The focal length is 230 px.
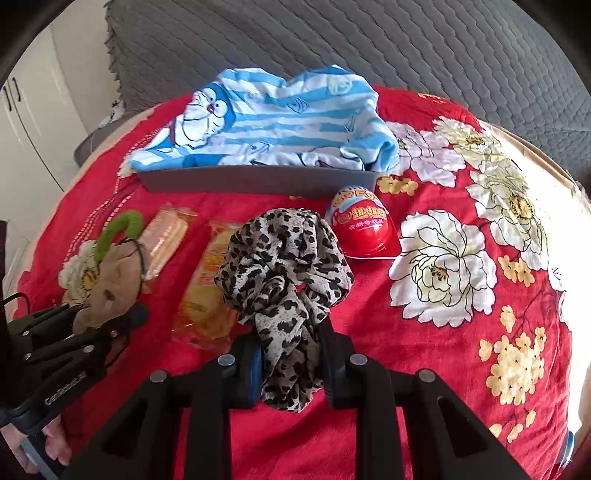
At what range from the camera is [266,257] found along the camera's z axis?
112mm

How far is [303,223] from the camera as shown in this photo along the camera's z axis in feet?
0.373

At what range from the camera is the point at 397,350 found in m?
0.128

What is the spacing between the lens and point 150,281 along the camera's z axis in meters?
0.183

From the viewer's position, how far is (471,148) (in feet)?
0.740

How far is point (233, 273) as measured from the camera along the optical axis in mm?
111

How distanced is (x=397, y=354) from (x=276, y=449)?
100 millimetres

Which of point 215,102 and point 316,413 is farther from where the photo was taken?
point 215,102

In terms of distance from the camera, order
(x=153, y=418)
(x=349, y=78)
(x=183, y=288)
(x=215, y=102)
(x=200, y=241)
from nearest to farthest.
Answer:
1. (x=153, y=418)
2. (x=183, y=288)
3. (x=200, y=241)
4. (x=349, y=78)
5. (x=215, y=102)

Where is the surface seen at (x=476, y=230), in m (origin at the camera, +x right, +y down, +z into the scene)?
(0.171, -0.026, 0.160)

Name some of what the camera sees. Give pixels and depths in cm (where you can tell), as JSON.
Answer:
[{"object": "red toy egg", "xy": [364, 225], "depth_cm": 14.8}, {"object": "grey quilted cover", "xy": [369, 48]}, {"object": "leopard-print scrunchie", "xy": [284, 266], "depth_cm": 10.8}, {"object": "grey tray", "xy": [258, 181], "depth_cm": 21.3}]

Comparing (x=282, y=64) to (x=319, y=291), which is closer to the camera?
(x=319, y=291)

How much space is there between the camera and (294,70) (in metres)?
0.447

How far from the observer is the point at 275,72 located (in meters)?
0.458

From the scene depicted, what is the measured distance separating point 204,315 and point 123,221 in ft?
0.639

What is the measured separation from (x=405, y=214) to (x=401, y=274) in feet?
0.192

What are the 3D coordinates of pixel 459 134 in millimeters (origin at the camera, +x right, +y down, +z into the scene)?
(262, -195, 247)

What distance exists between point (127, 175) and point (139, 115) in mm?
428
